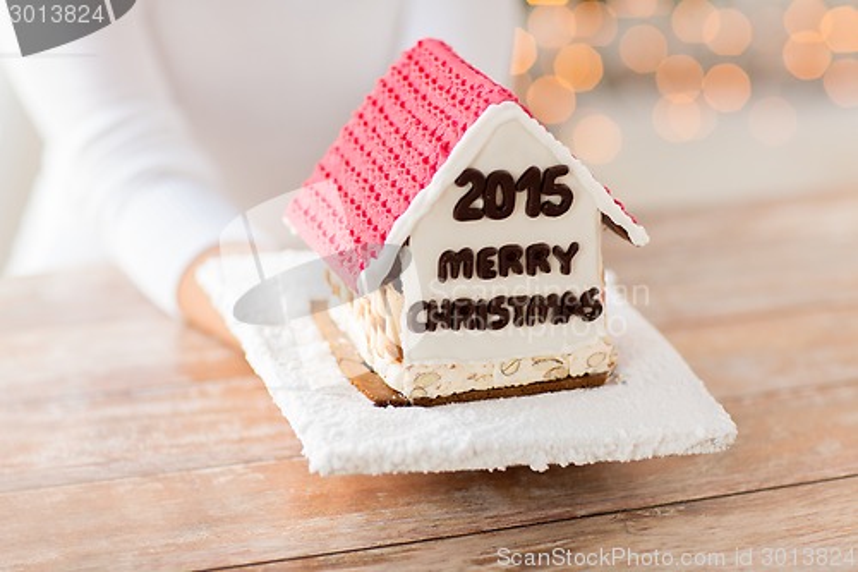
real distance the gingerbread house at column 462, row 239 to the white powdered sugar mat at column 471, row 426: 9.9 centimeters
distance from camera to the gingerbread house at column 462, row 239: 93.2 centimeters
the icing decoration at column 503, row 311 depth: 95.3 centimeters
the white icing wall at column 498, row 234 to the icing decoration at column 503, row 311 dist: 4.5 centimeters
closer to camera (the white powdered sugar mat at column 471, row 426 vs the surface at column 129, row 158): the white powdered sugar mat at column 471, row 426
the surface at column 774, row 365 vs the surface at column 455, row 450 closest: the surface at column 455, row 450
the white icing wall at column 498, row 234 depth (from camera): 93.5 centimeters
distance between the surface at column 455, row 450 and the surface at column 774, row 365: 29.6 centimeters
